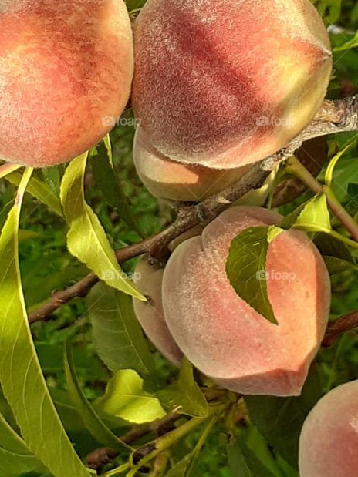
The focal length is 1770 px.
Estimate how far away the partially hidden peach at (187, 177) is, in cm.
58.3
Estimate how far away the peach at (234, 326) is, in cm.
55.2
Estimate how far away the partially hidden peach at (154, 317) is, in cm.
61.3
